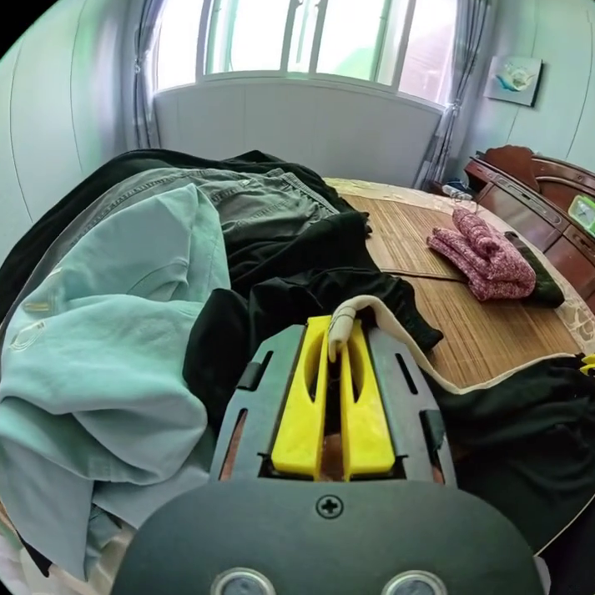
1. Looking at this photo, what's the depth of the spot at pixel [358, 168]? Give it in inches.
The camera is 77.9 inches from the spot at pixel [358, 168].
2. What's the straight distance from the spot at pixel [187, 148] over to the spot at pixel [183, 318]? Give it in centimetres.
It comes to 222.1 centimetres.
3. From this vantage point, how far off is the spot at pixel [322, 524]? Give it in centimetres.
Maybe 3.7 centimetres.
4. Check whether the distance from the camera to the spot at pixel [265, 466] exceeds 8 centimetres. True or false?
False
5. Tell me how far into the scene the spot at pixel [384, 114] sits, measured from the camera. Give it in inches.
64.3 inches, roughly.
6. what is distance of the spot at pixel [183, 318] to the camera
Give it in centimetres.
Depth: 23.2 centimetres.
